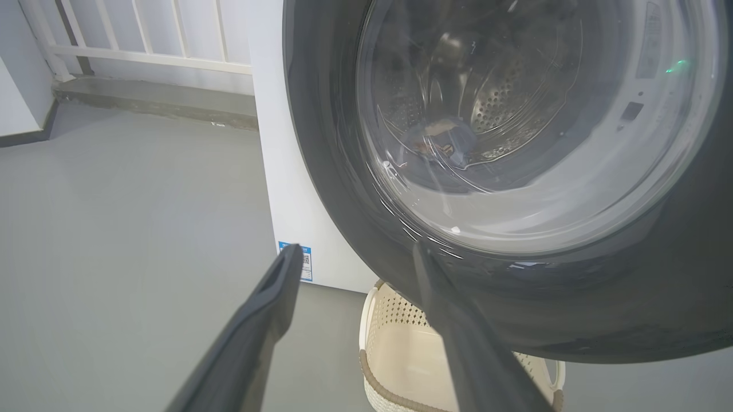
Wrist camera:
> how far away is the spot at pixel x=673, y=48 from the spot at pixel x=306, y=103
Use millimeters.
Straight line: 416 millimetres.
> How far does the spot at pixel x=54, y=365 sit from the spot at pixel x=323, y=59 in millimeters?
646 millimetres or so.
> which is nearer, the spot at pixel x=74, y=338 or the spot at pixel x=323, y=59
The spot at pixel x=323, y=59 is nearer.
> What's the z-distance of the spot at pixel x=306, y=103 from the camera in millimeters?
337 millimetres, roughly.
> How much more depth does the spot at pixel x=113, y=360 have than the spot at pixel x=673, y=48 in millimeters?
The spot at pixel x=113, y=360 sits 167 millimetres further back.
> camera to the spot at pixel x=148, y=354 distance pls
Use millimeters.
470 millimetres, roughly.
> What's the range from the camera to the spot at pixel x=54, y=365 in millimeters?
Maybe 432 millimetres.
